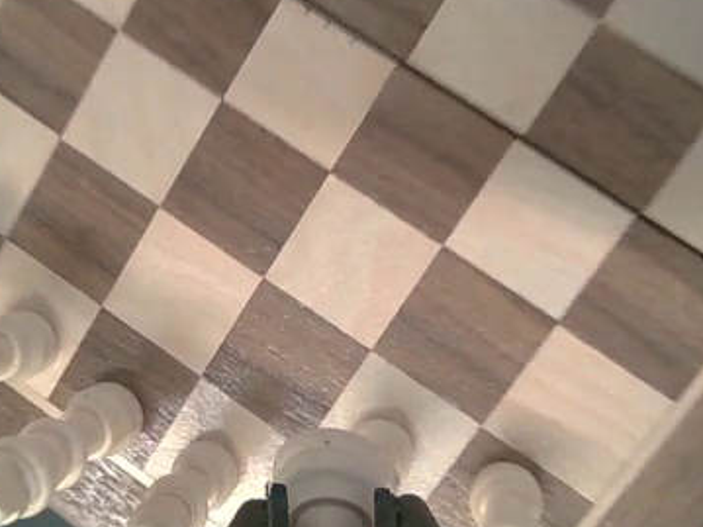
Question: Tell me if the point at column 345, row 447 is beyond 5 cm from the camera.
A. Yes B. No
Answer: A. Yes

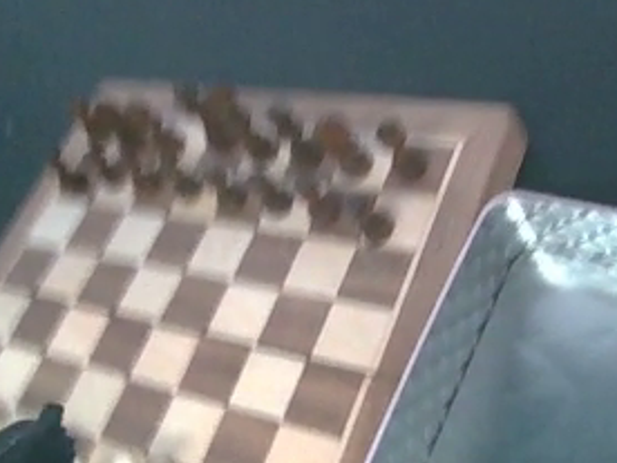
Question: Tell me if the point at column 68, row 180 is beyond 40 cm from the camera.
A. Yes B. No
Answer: A. Yes

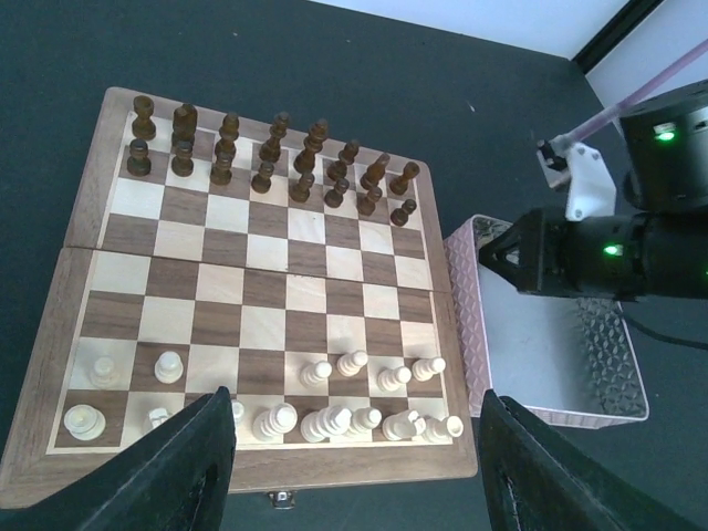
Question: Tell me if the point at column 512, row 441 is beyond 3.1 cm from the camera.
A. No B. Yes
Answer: B. Yes

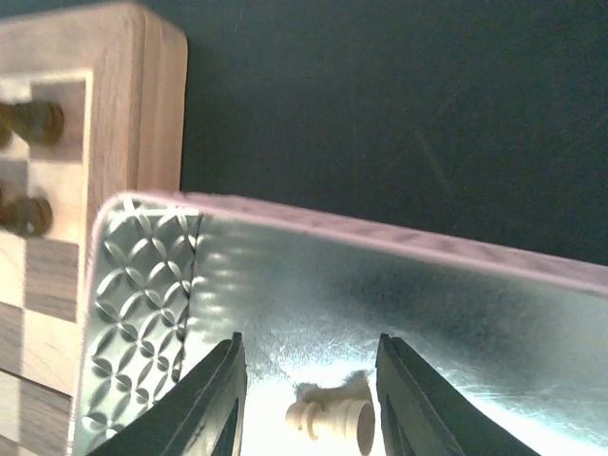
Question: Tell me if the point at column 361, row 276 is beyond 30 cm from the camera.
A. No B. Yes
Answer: A. No

